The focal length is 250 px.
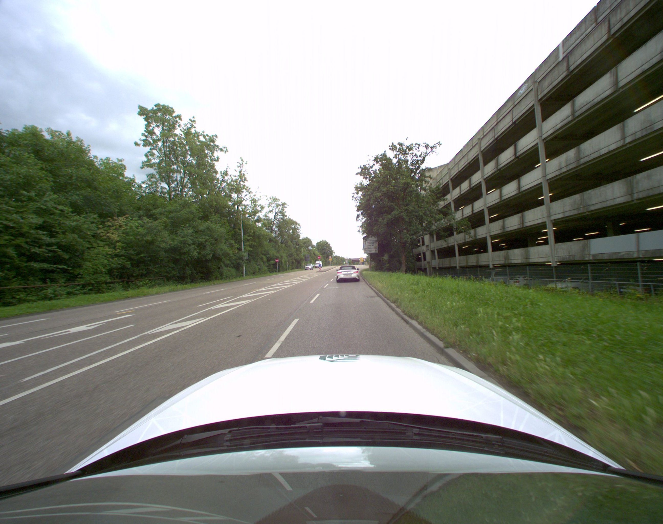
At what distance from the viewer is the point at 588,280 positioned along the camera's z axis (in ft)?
48.5

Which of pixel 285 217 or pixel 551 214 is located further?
pixel 285 217

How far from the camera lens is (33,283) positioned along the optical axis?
11702mm

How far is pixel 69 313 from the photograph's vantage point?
32.8 feet

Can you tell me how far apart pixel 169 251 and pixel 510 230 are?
94.5ft

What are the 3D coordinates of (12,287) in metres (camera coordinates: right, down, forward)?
(-13.72, 1.14, 10.54)

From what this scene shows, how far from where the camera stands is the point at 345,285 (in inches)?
681

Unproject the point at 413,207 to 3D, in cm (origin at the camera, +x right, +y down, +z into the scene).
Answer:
(721, -487, 2313)

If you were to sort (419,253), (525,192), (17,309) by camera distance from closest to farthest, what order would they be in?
(17,309) < (525,192) < (419,253)

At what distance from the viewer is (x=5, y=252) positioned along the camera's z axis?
10.5 meters

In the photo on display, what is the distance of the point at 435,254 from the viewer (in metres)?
42.3

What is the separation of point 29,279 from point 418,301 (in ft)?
56.4

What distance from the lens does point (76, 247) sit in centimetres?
1327

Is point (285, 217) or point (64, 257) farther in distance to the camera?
point (285, 217)

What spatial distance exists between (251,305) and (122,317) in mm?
4023

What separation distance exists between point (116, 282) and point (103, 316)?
9579 millimetres

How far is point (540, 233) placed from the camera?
24.4 m

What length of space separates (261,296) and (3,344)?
7.67m

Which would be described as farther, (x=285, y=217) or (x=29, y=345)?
(x=285, y=217)

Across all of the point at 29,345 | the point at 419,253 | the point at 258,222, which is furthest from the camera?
the point at 419,253

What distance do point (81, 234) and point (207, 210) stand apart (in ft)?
34.4

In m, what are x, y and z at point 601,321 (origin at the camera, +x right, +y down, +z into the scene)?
(4.36, 0.99, 4.08)

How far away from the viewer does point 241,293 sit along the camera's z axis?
14.5 meters
